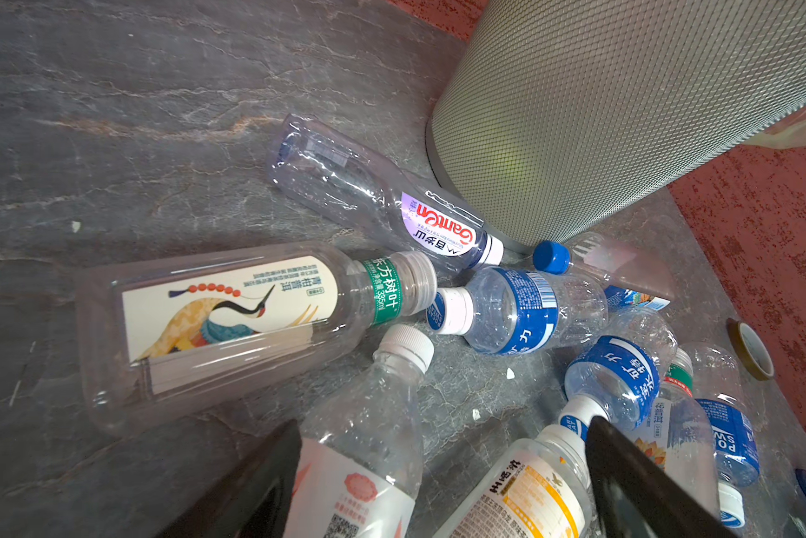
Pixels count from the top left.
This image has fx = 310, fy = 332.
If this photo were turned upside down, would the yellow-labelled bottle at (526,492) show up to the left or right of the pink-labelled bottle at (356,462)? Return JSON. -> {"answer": "left"}
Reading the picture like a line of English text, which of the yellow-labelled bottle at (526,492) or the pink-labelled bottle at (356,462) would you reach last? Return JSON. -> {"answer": "the yellow-labelled bottle"}
